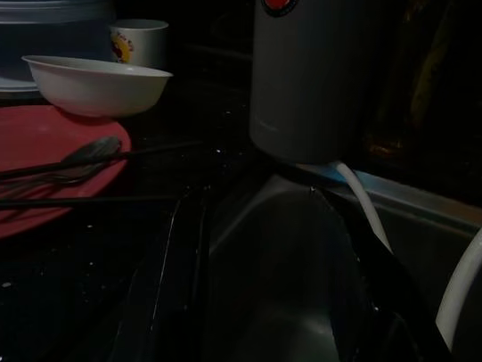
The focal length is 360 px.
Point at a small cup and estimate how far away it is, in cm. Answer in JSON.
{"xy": [138, 41], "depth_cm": 48.4}
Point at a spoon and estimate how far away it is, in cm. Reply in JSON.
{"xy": [81, 152], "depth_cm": 33.1}
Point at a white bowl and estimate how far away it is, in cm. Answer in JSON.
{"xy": [96, 86], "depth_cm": 34.4}
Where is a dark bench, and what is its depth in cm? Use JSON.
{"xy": [63, 292], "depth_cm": 20.9}
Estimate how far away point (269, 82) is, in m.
0.330
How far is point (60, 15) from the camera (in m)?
0.438
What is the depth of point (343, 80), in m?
0.310
